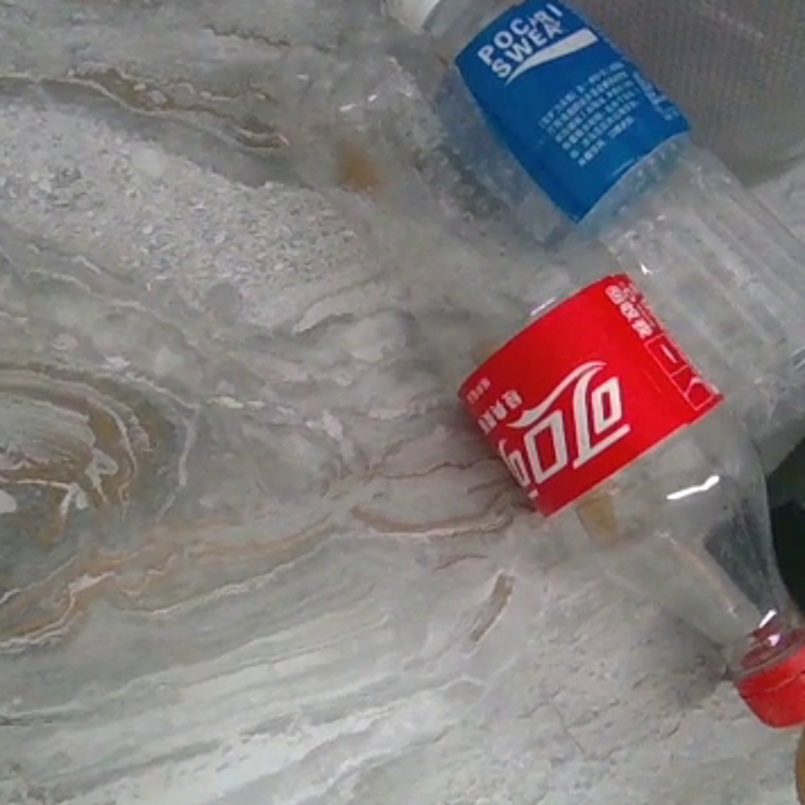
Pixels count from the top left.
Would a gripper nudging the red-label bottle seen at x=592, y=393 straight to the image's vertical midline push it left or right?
Left.
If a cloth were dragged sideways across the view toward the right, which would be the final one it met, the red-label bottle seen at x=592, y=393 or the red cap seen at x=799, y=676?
The red cap.
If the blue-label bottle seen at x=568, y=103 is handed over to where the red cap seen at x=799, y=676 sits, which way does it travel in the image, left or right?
Right.
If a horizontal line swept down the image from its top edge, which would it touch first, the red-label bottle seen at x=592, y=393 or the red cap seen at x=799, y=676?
The red-label bottle.
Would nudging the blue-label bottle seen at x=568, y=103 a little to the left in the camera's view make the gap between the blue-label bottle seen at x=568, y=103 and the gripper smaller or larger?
Smaller.
